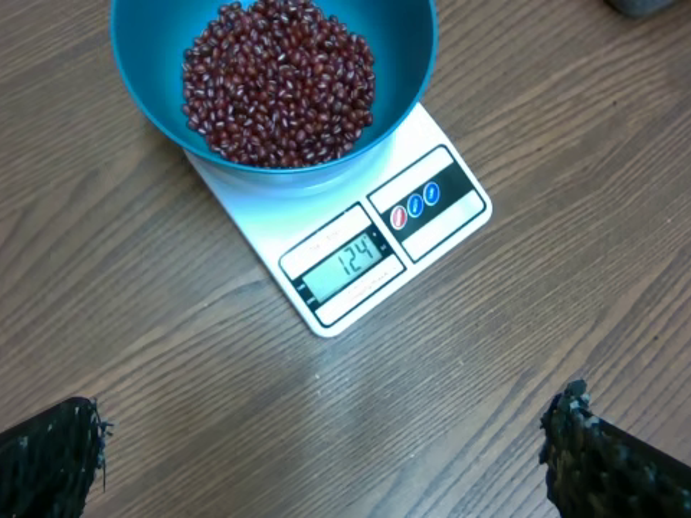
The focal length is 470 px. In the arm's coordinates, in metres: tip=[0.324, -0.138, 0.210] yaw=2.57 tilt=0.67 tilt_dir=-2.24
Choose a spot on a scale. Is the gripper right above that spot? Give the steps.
Scale: pixel (386, 236)
Where the gripper would land: (301, 380)
Gap right in the picture ≈ 0.054 m
Gap up in the picture ≈ 0.094 m
Picture right, in the arm's axes = (cos(yaw), sin(yaw)) = (cos(2.57), sin(2.57)) = (-0.841, 0.541)
Picture up, in the arm's axes = (-sin(yaw), cos(yaw)) = (-0.541, -0.841)
Move = gap right * picture right + gap up * picture up = 0.054 * (-0.841, 0.541) + 0.094 * (-0.541, -0.841) = (-0.096, -0.050) m
Goal = tip + move = (0.324, -0.138) + (-0.096, -0.050) = (0.228, -0.188) m
Distance to move = sqrt((-0.096)^2 + (-0.050)^2) = 0.108 m
Lined up (within 0.02 m)? 0.108 >= 0.02, so no
